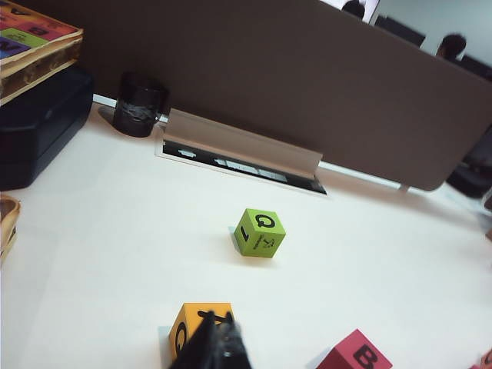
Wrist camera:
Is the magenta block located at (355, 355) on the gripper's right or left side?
Right
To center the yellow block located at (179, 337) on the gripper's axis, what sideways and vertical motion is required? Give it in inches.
2.4 in to the left, 8.2 in down
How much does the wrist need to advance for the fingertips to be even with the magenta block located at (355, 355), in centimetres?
17.0 cm
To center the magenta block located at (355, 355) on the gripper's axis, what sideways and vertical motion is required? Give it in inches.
4.5 in to the right, 10.0 in down
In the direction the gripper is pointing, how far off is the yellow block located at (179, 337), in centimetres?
15.5 cm
